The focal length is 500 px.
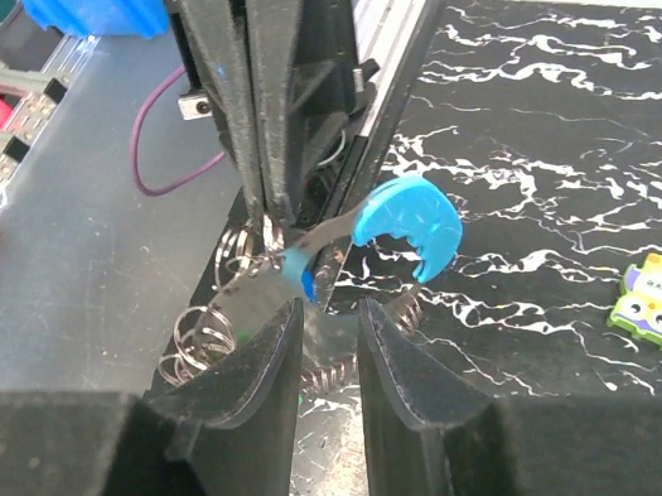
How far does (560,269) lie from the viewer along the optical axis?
44.3 cm

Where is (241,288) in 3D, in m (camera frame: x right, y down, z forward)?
(-0.030, 0.013, 0.164)

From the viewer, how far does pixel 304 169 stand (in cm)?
17.4

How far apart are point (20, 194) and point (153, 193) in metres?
0.294

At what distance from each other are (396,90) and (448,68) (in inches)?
2.50

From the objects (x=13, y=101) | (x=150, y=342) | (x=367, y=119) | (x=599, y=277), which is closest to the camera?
(x=599, y=277)

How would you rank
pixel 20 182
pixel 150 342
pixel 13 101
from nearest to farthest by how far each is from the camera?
pixel 150 342
pixel 20 182
pixel 13 101

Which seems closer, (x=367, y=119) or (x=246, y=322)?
(x=246, y=322)

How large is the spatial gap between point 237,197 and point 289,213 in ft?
1.456

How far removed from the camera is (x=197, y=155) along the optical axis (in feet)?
2.059

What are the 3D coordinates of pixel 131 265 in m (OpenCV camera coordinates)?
(-0.236, 0.021, 0.586)

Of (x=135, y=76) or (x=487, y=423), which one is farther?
(x=135, y=76)

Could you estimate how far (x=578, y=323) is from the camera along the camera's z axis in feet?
1.383

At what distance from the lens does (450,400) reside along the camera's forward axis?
74 mm

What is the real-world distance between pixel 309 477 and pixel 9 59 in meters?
2.178

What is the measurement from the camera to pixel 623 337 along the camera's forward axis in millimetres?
407

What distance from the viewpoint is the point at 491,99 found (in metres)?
0.535

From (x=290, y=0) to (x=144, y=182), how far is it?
1.753ft

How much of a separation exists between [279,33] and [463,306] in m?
0.354

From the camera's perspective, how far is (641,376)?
1.287ft

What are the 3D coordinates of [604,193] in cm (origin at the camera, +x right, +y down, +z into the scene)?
(25.7, -5.1, 45.9)

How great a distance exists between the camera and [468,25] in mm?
585
